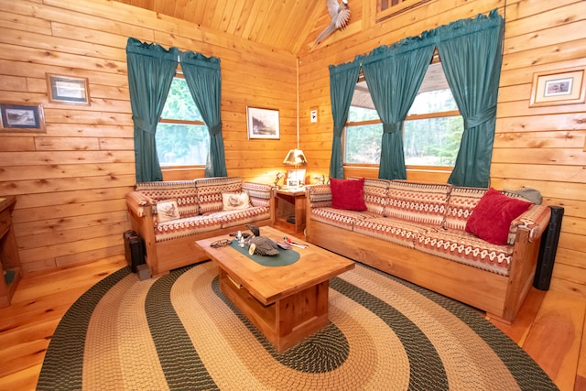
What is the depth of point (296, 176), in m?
4.172
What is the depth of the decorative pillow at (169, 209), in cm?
290.9
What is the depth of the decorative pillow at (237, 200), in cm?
347.1
